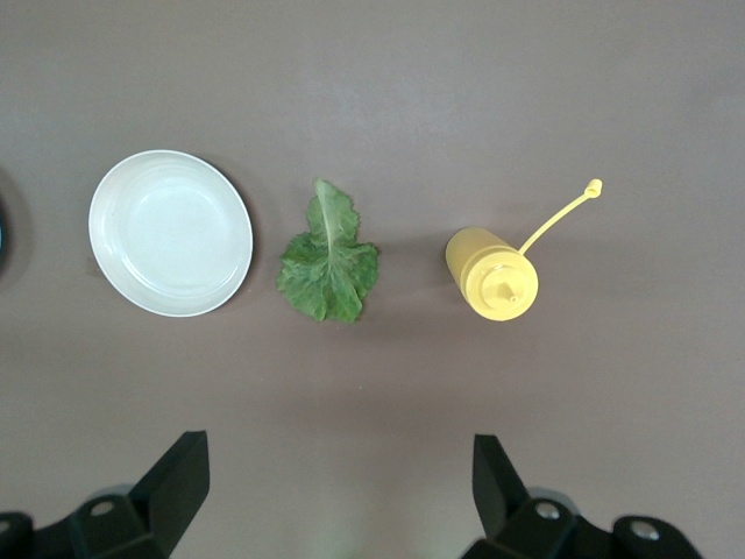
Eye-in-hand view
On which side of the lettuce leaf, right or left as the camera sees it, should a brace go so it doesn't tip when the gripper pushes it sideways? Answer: left
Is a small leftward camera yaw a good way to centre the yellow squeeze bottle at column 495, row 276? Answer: no
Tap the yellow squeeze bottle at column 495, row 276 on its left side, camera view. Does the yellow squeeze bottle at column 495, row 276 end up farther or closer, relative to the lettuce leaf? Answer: farther
